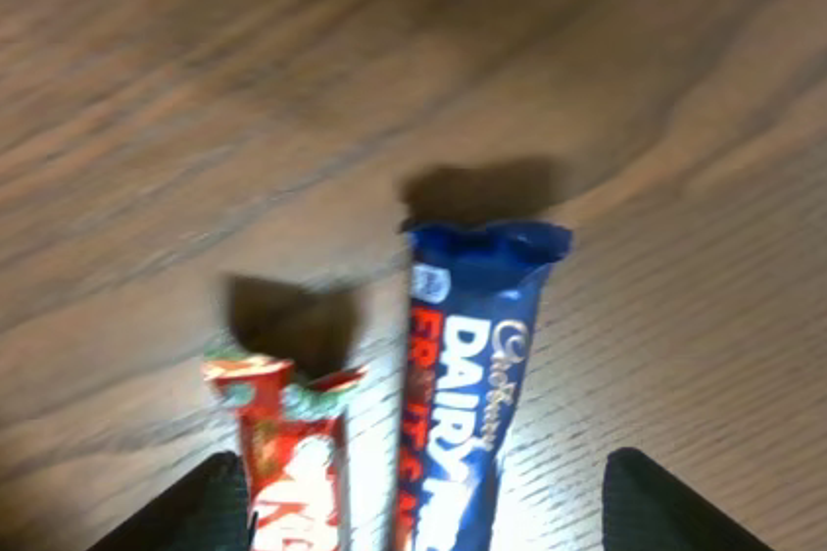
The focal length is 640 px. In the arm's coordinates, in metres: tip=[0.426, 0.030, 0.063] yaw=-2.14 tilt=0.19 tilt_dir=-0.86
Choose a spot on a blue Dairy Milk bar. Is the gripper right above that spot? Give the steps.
Blue Dairy Milk bar: pixel (463, 389)
Spot straight below the gripper: (405, 351)
Offset right in the image: about 0.014 m
Offset up in the image: about -0.007 m
Image right, in the arm's axes = (cos(yaw), sin(yaw)) = (cos(-2.14), sin(-2.14)) = (-0.539, -0.842)
Image up, in the arm's axes = (-sin(yaw), cos(yaw)) = (0.842, -0.539)
Move = offset right * image right + offset up * image up = 0.014 * (-0.539, -0.842) + (-0.007) * (0.842, -0.539) = (-0.013, -0.008) m
Target = tip + move = (0.426, 0.030) + (-0.013, -0.008) = (0.413, 0.022) m
Length of the move = sqrt((-0.013)^2 + (-0.008)^2) = 0.015 m
Lined up (within 0.02 m)? 0.015 < 0.02, so yes
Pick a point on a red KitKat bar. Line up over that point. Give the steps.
Red KitKat bar: pixel (294, 504)
Spot straight below the gripper: (405, 351)
Offset right in the image: about -0.028 m
Offset up in the image: about -0.038 m
Image right, in the arm's axes = (cos(yaw), sin(yaw)) = (cos(-2.14), sin(-2.14)) = (-0.539, -0.842)
Image up, in the arm's axes = (-sin(yaw), cos(yaw)) = (0.842, -0.539)
Move = offset right * image right + offset up * image up = -0.028 * (-0.539, -0.842) + (-0.038) * (0.842, -0.539) = (-0.017, 0.044) m
Target = tip + move = (0.426, 0.030) + (-0.017, 0.044) = (0.409, 0.074) m
Length of the move = sqrt((-0.017)^2 + 0.044^2) = 0.047 m
Lined up already (within 0.02 m)? 0.047 >= 0.02, so no
